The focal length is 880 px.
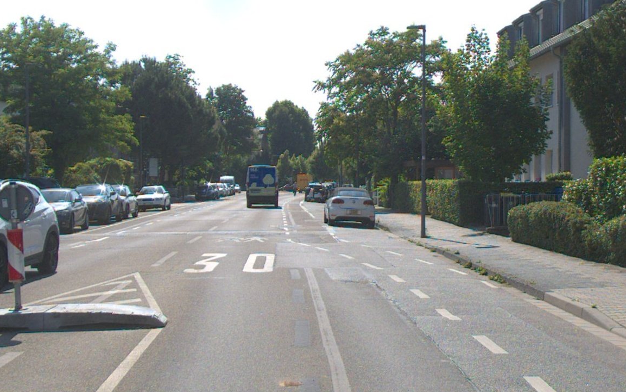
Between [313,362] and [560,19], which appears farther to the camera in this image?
[560,19]

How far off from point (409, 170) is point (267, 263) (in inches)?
1209

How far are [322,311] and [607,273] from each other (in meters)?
6.11

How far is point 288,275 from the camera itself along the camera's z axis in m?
15.7

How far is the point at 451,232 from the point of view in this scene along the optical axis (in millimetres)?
28183

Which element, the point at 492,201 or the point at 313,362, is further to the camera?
the point at 492,201

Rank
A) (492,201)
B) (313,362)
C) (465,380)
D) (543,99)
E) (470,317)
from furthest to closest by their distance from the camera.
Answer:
(543,99) → (492,201) → (470,317) → (313,362) → (465,380)

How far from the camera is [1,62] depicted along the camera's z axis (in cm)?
5413

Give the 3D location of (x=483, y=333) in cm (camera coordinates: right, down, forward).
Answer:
(187, 143, 953)

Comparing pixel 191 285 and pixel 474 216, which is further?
pixel 474 216

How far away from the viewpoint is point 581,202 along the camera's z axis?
20.3 metres

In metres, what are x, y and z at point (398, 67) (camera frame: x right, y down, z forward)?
(5.05, -7.17, 51.12)

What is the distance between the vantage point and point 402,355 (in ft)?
27.5

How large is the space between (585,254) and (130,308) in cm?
965

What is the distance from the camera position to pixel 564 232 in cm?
1822

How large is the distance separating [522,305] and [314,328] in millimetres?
3615

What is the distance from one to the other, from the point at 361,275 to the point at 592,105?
9357 mm

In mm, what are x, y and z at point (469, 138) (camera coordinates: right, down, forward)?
(5396, -1868, 29948)

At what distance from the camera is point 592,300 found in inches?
455

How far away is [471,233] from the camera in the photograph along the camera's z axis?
27.3 meters

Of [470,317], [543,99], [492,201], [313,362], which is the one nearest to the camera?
[313,362]

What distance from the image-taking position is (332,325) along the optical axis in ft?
33.3

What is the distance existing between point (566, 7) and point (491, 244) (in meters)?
17.9
